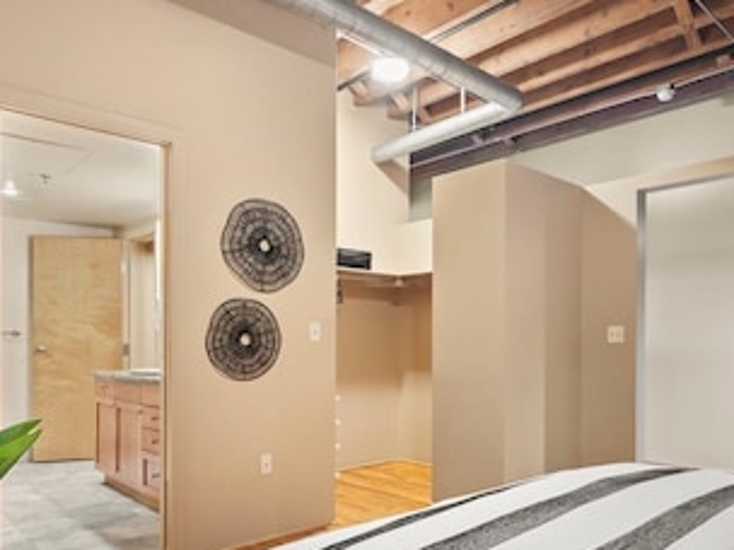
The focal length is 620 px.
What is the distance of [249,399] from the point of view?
11.3 feet

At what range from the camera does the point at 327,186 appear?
153 inches

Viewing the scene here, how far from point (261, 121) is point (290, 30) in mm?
606

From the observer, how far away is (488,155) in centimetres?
610

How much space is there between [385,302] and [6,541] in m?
3.52

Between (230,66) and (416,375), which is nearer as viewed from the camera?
(230,66)

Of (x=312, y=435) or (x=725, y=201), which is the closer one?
(x=312, y=435)

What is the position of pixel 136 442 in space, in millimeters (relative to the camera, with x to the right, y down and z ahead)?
(-1577, 1181, 4298)

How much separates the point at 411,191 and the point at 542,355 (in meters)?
2.64

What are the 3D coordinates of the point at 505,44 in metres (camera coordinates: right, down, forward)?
(0.98, -1.57, 4.47)

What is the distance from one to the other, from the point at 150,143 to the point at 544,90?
3.08 m

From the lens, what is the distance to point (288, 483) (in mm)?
3559

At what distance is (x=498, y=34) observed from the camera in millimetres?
4109

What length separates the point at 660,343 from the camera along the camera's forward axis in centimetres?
505

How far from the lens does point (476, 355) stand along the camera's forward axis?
4.17m

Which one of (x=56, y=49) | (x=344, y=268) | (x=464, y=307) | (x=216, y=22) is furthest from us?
(x=344, y=268)

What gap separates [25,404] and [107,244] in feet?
5.58

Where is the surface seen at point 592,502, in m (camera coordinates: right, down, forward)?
(0.64, 0.65, 1.66)

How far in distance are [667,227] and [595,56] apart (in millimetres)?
1673

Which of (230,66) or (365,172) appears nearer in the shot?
(230,66)

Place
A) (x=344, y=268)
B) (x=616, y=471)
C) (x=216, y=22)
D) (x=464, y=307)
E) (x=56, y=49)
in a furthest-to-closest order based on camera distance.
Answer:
(x=344, y=268), (x=464, y=307), (x=216, y=22), (x=56, y=49), (x=616, y=471)

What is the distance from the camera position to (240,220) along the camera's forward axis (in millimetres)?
3481

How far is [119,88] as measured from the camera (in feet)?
10.2
